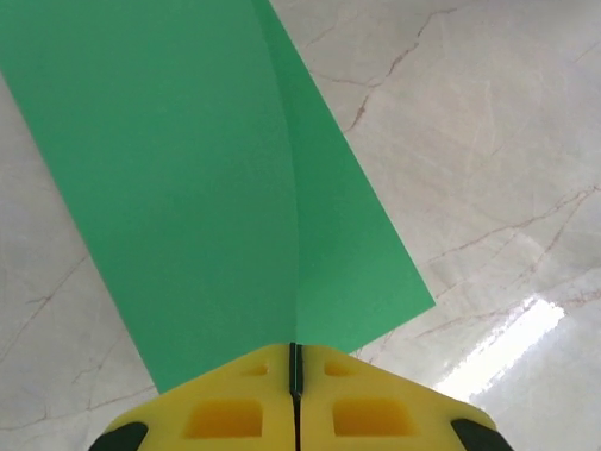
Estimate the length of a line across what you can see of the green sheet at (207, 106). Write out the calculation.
Actual span: about 9.6 cm
Edges: (56, 183), (300, 60)
Apparent span = sqrt((300 - 56)^2 + (183 - 60)^2) = 273 px
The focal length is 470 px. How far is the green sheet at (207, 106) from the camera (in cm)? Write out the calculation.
Depth = focal length * actual span / apparent span = 470 * 9.6 / 273 = 16.5 cm
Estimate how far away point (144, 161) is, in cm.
16.3
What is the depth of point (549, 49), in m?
0.171
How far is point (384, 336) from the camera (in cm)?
16.1
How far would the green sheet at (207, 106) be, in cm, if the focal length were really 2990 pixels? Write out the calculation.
Depth = focal length * actual span / apparent span = 2990 * 9.6 / 273 = 105.1 cm
